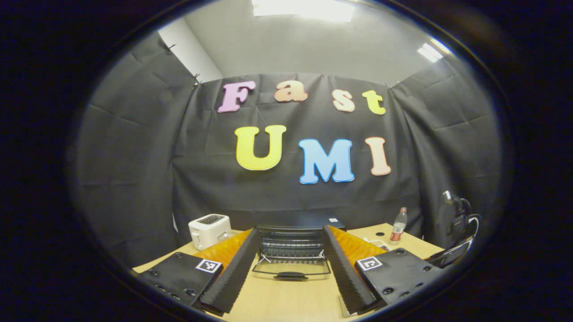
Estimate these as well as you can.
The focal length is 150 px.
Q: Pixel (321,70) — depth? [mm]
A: 1893
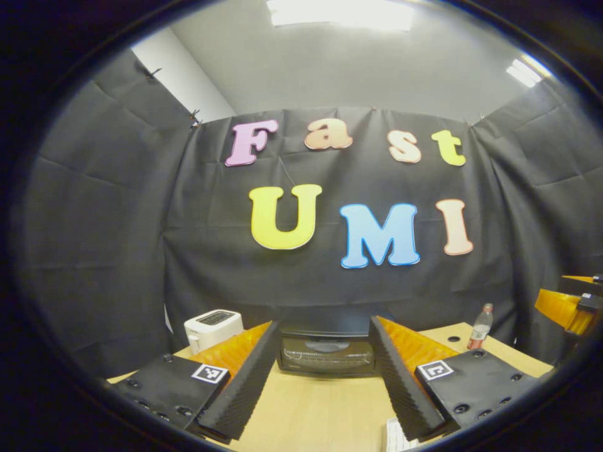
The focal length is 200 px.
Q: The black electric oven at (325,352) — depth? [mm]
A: 461
